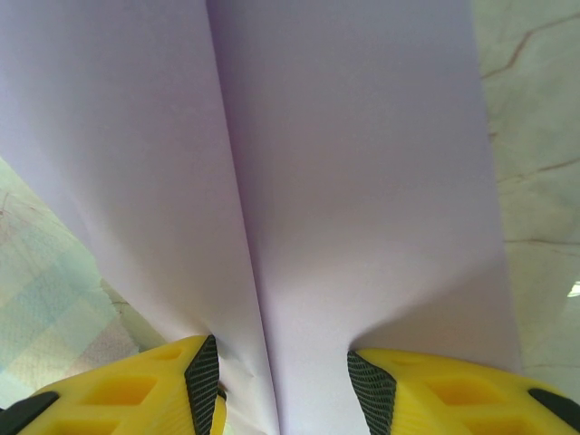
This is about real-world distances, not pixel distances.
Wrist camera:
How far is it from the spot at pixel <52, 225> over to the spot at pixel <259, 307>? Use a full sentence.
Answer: The Euclidean distance from the spot at pixel <52, 225> to the spot at pixel <259, 307> measures 6.0 centimeters.
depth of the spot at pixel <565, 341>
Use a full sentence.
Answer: In camera coordinates, the spot at pixel <565, 341> has a depth of 5.7 centimeters.
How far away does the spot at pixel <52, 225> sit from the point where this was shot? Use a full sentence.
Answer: The camera depth at the spot at pixel <52, 225> is 9.3 centimeters.
